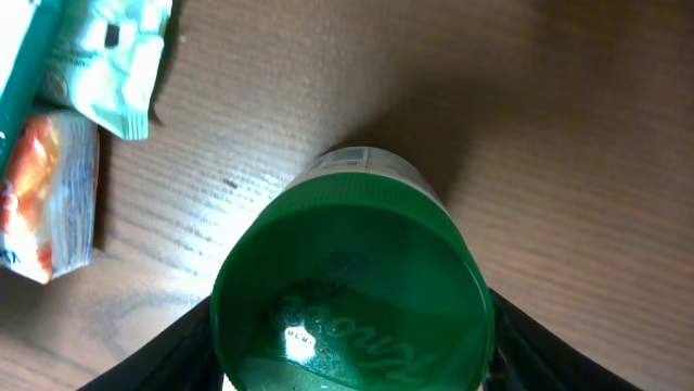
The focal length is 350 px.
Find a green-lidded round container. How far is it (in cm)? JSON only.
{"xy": [352, 310], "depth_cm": 7.7}
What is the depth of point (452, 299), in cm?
7.5
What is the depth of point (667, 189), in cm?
14.7
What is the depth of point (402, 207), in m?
0.073
